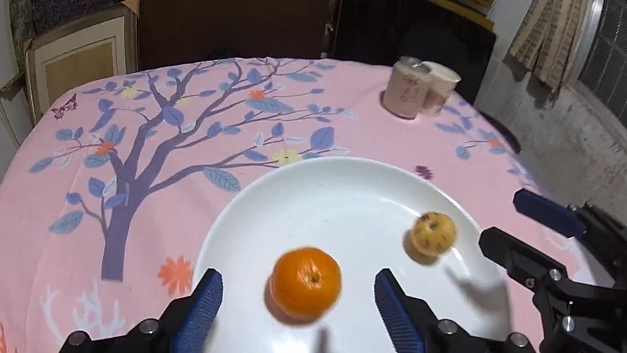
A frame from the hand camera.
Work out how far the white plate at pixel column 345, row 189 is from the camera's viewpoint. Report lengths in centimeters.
24.8 cm.
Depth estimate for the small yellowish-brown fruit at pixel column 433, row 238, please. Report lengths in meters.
0.198 m.
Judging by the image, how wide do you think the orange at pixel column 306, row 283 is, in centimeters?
4.6 cm.
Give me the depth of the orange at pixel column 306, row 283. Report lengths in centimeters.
15.7 cm.
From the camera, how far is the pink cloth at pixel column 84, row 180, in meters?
0.229 m.
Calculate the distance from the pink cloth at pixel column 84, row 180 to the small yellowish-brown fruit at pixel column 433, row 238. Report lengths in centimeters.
35.7 cm.
